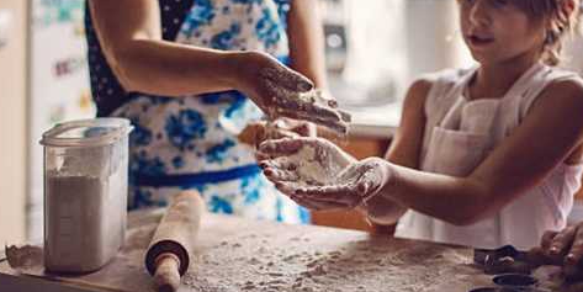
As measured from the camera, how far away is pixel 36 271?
1.24 meters

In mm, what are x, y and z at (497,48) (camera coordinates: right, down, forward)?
(319, -151, 1572)

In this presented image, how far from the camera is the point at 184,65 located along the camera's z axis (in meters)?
1.30

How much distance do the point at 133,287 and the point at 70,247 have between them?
10 centimetres

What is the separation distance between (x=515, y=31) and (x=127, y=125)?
62cm

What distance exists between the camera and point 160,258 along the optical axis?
1201 millimetres

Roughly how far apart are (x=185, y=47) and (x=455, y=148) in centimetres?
50

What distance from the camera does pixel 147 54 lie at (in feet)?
4.39

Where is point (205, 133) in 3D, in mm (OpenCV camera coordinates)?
(-140, -20, 1638)

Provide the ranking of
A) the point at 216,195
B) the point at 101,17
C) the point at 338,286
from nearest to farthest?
1. the point at 338,286
2. the point at 101,17
3. the point at 216,195

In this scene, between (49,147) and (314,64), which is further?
(314,64)

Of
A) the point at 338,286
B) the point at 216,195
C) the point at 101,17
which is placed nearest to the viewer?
the point at 338,286

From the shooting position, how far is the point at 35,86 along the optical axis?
8.16 ft

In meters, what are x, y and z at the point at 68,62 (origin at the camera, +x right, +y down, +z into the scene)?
(-0.57, -0.21, 2.59)

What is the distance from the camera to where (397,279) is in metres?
1.22

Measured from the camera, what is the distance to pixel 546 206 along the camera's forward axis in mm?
1580

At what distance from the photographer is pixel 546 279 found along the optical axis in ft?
3.96

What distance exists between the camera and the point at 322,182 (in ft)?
4.20

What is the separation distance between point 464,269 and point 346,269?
0.15 m

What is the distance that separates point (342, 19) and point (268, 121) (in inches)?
68.9

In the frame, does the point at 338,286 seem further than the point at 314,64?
No

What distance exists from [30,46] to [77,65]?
0.19 m
